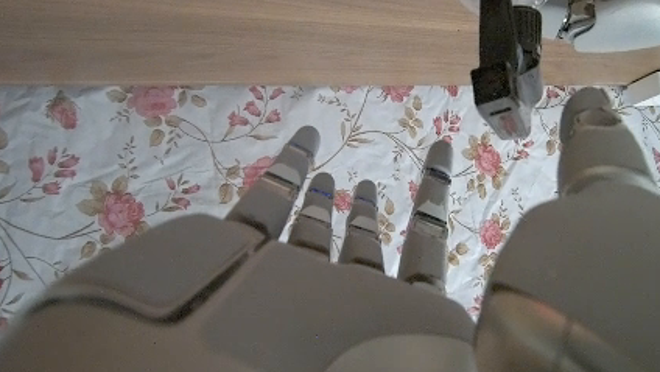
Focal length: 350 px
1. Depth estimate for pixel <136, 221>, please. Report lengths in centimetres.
56.4
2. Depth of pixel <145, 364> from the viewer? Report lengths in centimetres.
5.3
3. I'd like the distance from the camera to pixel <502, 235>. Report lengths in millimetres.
568
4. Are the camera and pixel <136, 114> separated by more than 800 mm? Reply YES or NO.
NO
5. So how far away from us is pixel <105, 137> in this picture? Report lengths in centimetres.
57.5
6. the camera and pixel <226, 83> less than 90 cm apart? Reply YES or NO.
YES
